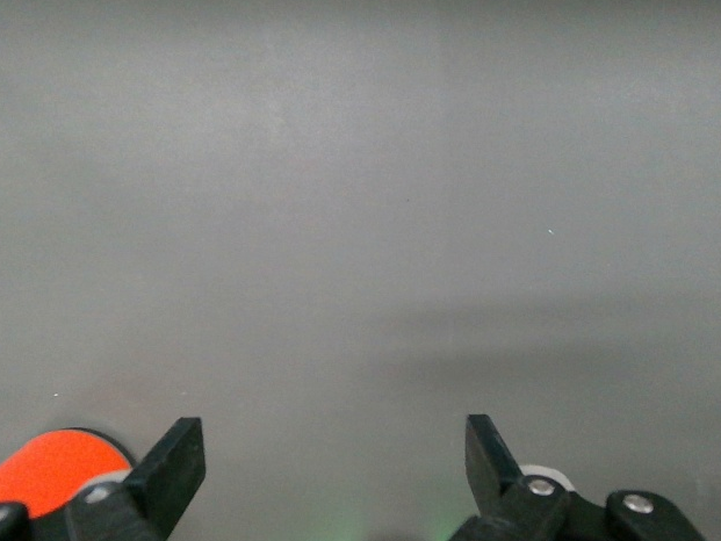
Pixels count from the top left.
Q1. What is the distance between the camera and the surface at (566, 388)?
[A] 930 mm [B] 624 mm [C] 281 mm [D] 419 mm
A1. B

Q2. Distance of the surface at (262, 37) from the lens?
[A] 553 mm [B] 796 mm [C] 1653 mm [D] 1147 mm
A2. A

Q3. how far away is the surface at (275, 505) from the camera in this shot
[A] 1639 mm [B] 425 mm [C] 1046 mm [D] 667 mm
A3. D

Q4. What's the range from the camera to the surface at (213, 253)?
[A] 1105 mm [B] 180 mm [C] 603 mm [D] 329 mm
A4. C

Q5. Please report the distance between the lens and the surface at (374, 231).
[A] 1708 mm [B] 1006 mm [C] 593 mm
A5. C

